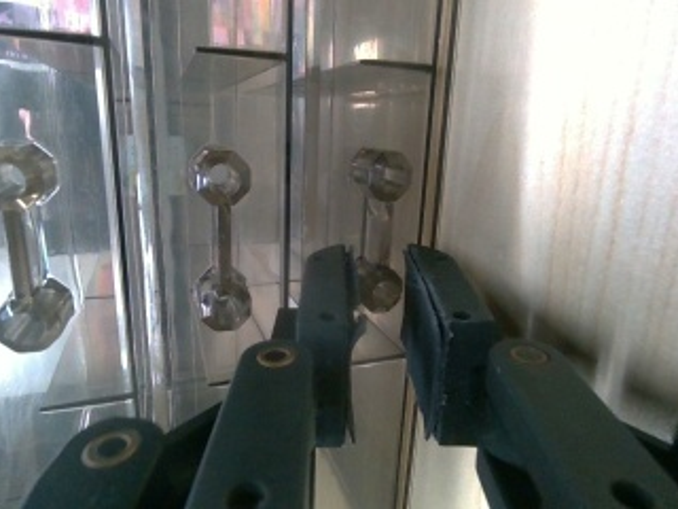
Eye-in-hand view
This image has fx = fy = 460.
Prompt: So which is further, the spot at [581, 71] or the spot at [363, 121]?
A: the spot at [581, 71] B: the spot at [363, 121]
Response: B: the spot at [363, 121]

Prompt: What depth does the camera see the spot at [179, 191] at?
A: 0.191 m B: 0.089 m C: 0.130 m
Response: B: 0.089 m

Prompt: Depth order question: does the spot at [530, 28] come after the spot at [418, 117] going away from the camera?
A: Yes B: No
Response: B: No

Prompt: Measure how far the spot at [530, 28] and the spot at [418, 117] are from each other.
A: 0.052 m B: 0.094 m C: 0.029 m
Response: C: 0.029 m

Prompt: Report the depth value at the spot at [287, 124].
A: 0.166 m B: 0.092 m C: 0.051 m D: 0.029 m
Response: B: 0.092 m

